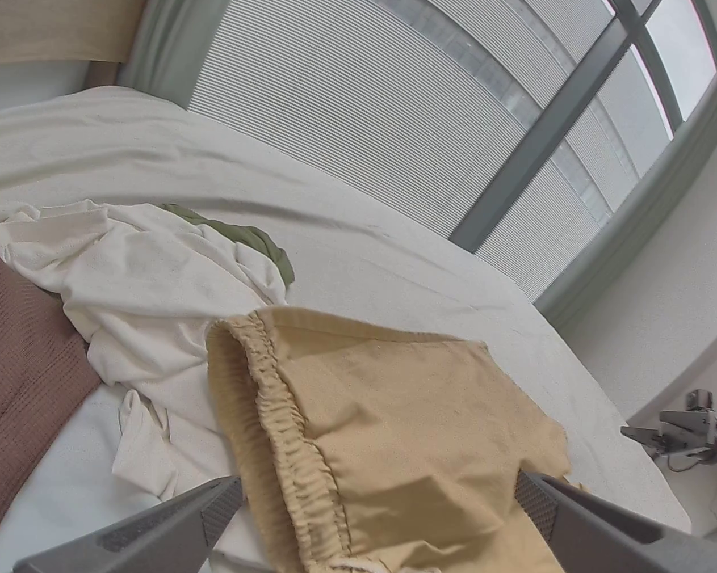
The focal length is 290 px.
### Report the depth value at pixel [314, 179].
about 84 centimeters

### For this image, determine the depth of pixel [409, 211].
about 137 centimeters

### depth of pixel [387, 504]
about 13 centimeters

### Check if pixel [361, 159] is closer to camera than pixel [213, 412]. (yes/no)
no

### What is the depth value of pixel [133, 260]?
about 18 centimeters

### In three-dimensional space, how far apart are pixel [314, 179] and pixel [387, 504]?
about 84 centimeters

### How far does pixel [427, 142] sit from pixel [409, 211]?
about 32 centimeters

